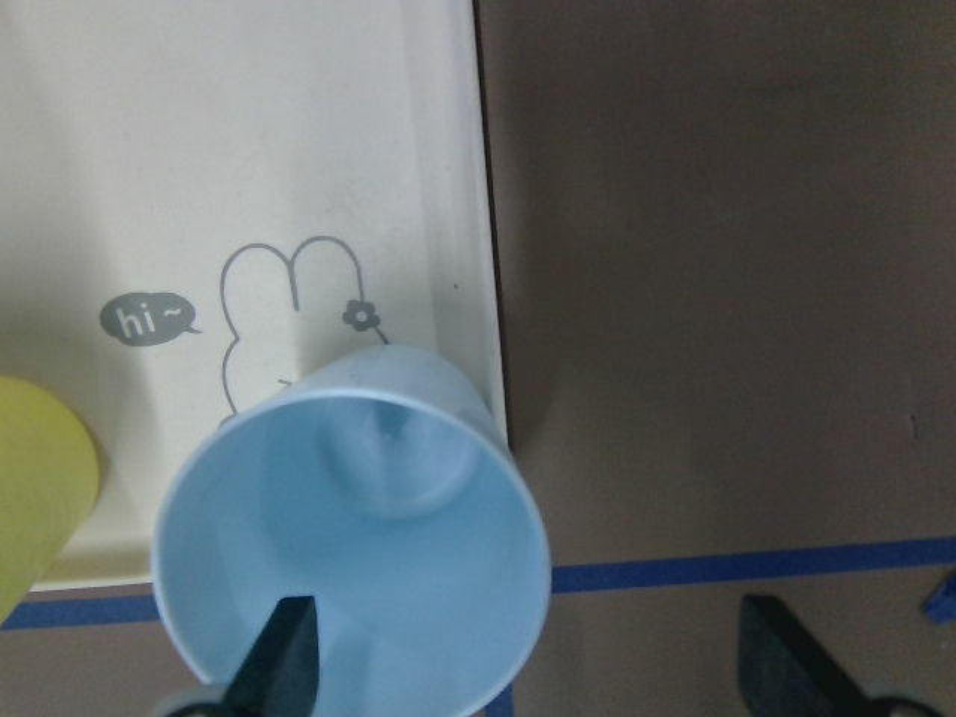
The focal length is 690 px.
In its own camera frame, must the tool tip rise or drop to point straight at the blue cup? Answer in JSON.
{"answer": "up"}
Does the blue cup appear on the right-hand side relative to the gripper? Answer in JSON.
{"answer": false}
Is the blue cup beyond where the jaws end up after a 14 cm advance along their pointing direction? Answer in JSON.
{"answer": false}
